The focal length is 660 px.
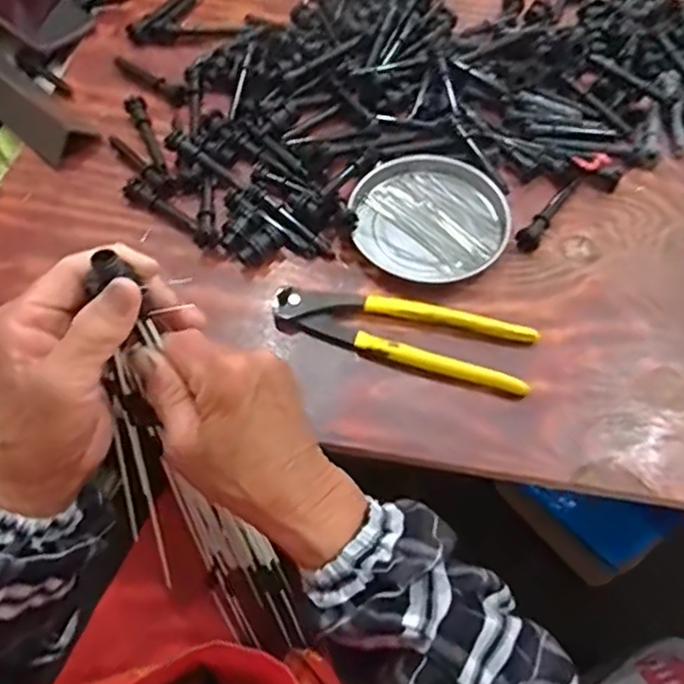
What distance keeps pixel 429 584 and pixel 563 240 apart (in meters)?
0.35

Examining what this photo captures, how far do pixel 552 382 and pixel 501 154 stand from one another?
226 millimetres

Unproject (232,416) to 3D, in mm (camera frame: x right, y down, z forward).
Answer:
(-52, 35, 316)

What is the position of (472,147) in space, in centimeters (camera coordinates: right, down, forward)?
(11.9, -17.8, 60.6)

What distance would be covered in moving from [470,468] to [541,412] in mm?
70

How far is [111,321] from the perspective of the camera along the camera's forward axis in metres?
0.32

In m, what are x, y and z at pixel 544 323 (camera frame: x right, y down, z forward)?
(0.164, -0.015, 0.537)

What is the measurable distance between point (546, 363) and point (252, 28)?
18.51 inches

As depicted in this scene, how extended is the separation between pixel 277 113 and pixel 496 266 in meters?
0.26

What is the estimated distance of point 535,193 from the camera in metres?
0.59

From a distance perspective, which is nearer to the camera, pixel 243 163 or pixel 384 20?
pixel 243 163

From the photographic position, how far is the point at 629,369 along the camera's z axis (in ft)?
1.69

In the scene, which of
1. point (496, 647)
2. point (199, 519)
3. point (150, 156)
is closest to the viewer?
point (496, 647)

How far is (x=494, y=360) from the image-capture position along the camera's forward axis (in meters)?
0.52

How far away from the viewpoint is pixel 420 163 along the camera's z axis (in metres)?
0.60

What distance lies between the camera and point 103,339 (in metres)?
0.32

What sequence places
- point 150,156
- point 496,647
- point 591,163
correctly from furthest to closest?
point 150,156
point 591,163
point 496,647

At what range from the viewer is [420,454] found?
48.7 cm

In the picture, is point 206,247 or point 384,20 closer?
point 206,247

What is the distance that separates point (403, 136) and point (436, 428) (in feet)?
0.92

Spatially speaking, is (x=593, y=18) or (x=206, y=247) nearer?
(x=206, y=247)

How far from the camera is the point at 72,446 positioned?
12.89 inches

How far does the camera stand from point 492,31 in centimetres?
69.4
